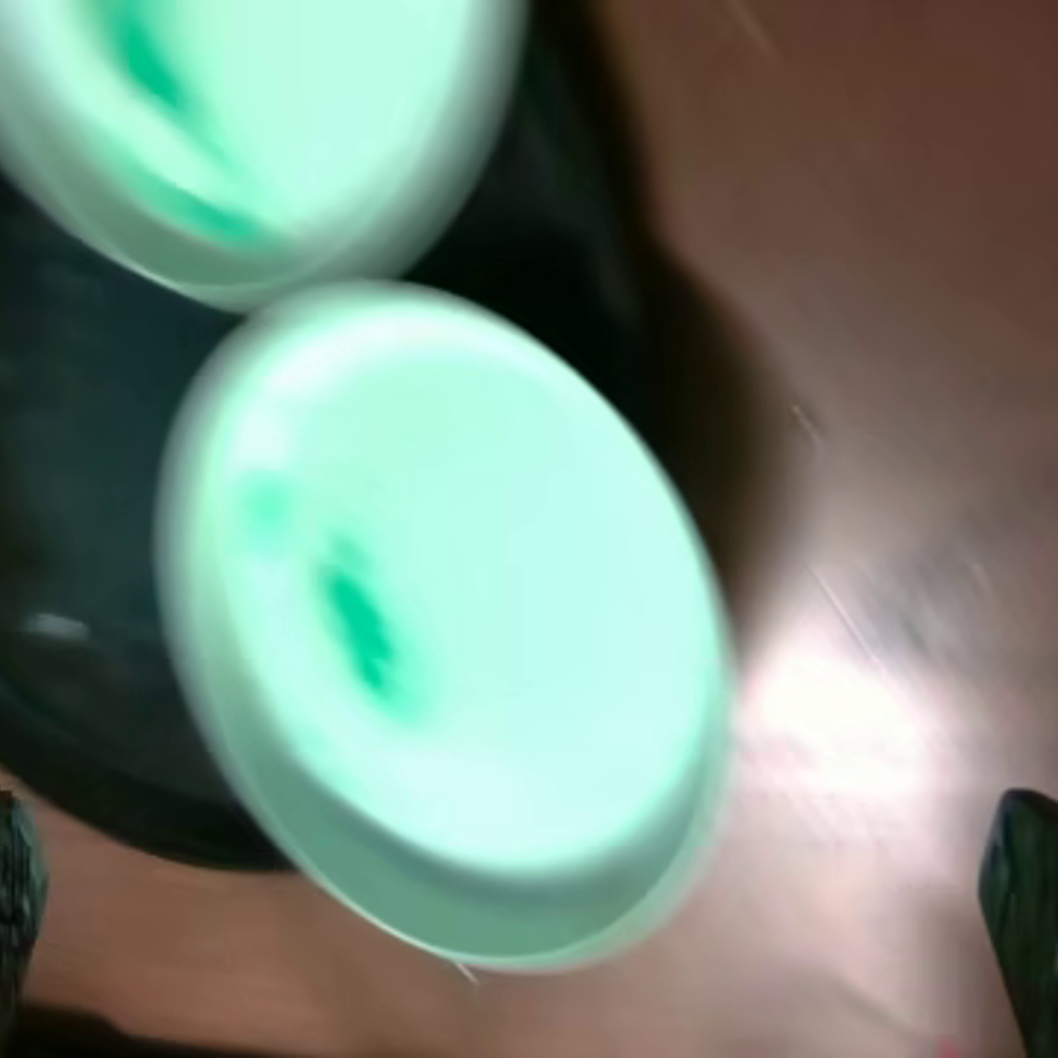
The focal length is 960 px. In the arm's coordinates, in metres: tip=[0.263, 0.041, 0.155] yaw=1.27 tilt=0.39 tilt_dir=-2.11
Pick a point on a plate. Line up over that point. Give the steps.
Plate: at (445, 615)
Where the gripper would land: (746, 462)
Error right in the image ≈ -0.078 m
Error up in the image ≈ -0.050 m
Image right, in the arm's axes = (cos(yaw), sin(yaw)) = (cos(1.27), sin(1.27)) = (0.296, 0.955)
Image up, in the arm's axes = (-sin(yaw), cos(yaw)) = (-0.955, 0.296)
Move = error right * image right + error up * image up = -0.078 * (0.296, 0.955) + (-0.050) * (-0.955, 0.296) = (0.025, -0.089) m
Goal = tip + move = (0.263, 0.041) + (0.025, -0.089) = (0.288, -0.048) m
Distance to move = sqrt(0.025^2 + (-0.089)^2) = 0.092 m
Lined up before moving (within 0.02 m)? 0.092 >= 0.02, so no
